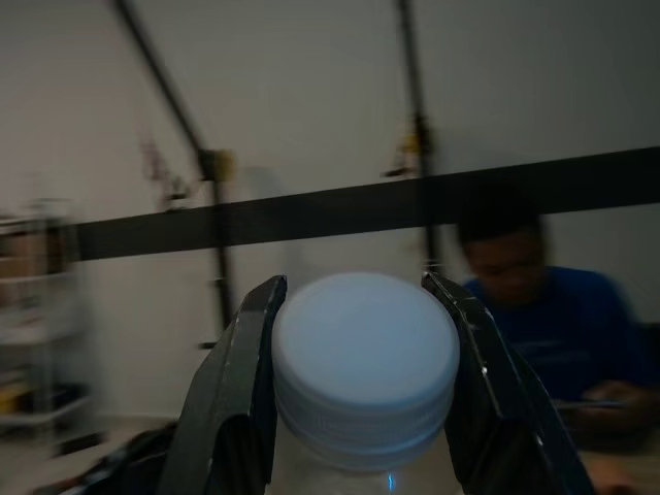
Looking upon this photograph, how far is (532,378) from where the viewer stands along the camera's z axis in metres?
0.070

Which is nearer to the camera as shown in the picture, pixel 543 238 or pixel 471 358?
pixel 471 358

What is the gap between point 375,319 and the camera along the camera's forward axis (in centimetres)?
8.0

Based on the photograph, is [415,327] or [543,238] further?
[543,238]

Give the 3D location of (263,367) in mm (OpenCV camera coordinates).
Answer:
(-12, 22, 74)

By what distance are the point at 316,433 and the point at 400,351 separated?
20mm

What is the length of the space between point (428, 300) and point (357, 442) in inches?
1.21

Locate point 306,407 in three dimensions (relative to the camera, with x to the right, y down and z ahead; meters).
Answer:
(-0.004, 0.028, 0.071)

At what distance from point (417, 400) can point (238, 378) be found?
0.029 m

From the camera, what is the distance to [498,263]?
31.90 inches

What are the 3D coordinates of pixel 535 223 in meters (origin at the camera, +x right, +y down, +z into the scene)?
(0.395, -0.040, 0.806)

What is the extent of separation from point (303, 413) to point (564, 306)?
0.935 m

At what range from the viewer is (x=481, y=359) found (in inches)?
2.80

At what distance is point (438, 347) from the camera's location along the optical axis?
75 millimetres

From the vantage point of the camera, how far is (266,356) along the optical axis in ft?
0.249

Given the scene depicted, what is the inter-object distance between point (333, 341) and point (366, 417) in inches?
0.57

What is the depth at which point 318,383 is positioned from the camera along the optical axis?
6.9 cm

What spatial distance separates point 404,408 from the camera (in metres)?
0.067

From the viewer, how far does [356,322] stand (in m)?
0.079

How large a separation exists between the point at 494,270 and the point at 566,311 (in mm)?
193
